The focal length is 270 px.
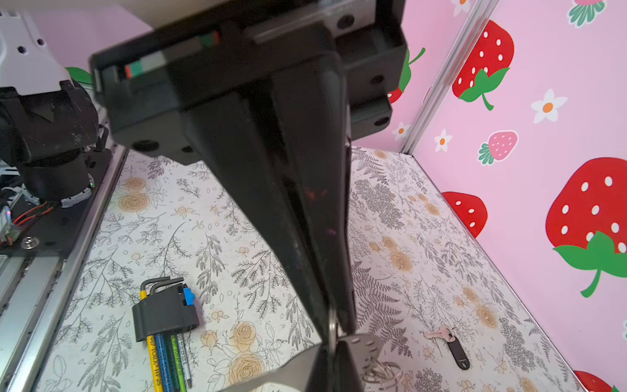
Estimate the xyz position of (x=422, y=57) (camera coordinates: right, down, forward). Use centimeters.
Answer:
(29.7, -34.9, 72.3)

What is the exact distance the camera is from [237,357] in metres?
0.32

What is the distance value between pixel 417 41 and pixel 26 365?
2.827 ft

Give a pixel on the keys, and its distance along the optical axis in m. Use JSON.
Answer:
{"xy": [453, 348], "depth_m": 0.393}

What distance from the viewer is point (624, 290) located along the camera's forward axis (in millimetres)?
395

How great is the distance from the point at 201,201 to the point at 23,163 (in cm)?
20.3

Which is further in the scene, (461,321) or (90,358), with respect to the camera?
(461,321)

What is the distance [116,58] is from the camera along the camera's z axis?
0.291ft

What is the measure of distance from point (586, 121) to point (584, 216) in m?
0.16

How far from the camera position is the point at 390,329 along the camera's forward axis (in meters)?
0.39

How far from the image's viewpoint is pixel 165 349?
297 millimetres

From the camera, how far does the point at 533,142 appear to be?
0.54 m

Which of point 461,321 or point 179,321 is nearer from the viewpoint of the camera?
point 179,321

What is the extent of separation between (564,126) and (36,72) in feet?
2.61

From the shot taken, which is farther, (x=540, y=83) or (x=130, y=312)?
(x=540, y=83)

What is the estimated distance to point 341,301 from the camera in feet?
0.29

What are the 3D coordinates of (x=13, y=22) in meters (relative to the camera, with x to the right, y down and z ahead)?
(-0.281, -0.152, 0.282)

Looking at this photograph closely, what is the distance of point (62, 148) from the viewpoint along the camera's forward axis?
1.125ft
